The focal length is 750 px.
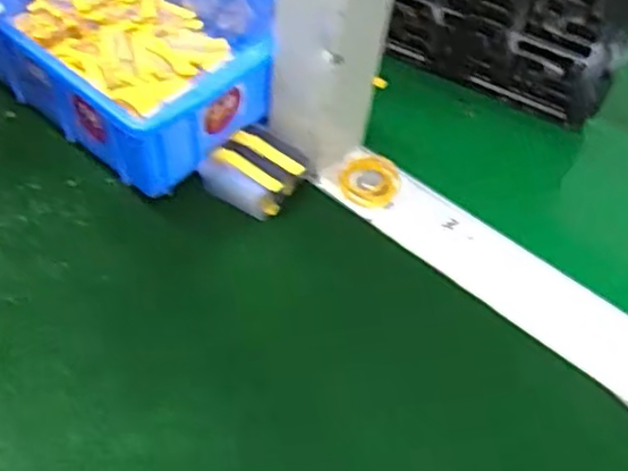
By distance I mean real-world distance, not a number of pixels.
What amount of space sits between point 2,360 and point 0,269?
0.051m

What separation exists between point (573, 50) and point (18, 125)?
0.320m

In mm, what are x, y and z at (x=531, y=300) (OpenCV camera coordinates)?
(110, 32, 393)

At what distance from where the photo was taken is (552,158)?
0.503 metres

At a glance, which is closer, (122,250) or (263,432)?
(263,432)

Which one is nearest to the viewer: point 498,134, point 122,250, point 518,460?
point 518,460

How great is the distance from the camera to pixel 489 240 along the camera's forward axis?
0.413 metres

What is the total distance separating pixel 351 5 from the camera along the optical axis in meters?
0.322

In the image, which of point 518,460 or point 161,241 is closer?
point 518,460

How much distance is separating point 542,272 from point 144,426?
215 mm

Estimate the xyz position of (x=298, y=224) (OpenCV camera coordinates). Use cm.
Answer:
(-0.8, -0.6, 40.5)

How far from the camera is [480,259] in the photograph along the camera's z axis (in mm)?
406

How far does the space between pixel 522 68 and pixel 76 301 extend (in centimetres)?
29.0

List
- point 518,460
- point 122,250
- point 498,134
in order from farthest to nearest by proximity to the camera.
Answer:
point 498,134
point 122,250
point 518,460

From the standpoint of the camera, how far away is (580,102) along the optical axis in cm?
46.1

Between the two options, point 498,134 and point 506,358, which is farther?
point 498,134

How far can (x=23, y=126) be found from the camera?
0.432 meters

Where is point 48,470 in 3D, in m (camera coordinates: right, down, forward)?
(-0.110, 0.097, 0.310)

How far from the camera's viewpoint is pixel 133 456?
31.8cm

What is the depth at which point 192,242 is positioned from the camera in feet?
1.280

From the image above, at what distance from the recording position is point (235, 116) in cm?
41.5

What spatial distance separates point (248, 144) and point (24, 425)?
0.598 ft

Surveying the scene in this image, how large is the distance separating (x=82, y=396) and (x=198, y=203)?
0.404ft
